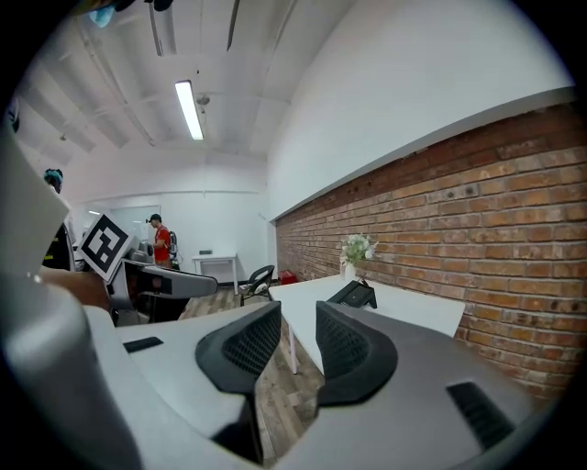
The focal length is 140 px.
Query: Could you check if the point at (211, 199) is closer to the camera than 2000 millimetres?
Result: No.
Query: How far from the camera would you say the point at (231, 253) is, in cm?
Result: The camera is separated from the point at (231, 253) by 297.6 centimetres.
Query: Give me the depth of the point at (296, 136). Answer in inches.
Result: The point at (296, 136) appears at a camera distance of 60.0 inches.
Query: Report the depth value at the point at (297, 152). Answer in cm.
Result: The distance between the lens and the point at (297, 152) is 152.9 centimetres.
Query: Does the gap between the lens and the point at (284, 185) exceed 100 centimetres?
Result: Yes.
